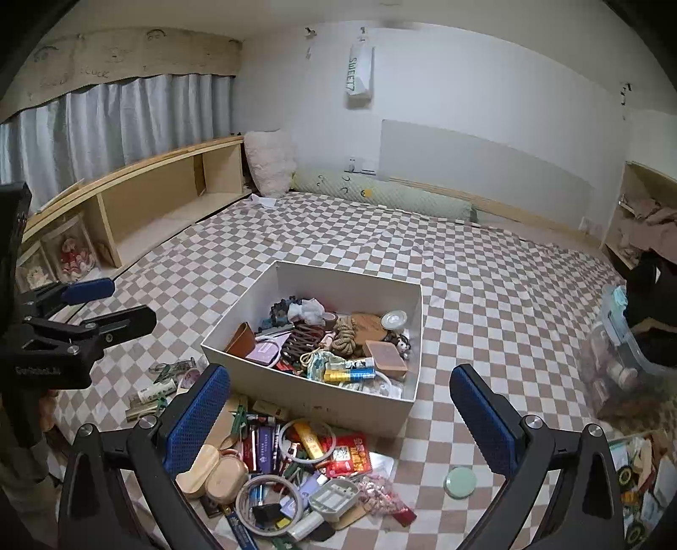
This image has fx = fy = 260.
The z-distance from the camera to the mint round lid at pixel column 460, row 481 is 26.9 cm.
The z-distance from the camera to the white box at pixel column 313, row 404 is 33.6 cm.
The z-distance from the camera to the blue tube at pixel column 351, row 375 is 38.5 cm.
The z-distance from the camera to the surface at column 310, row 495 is 25.0 cm.
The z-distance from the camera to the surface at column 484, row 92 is 80.0 cm.
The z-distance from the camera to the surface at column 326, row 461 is 29.8 cm.
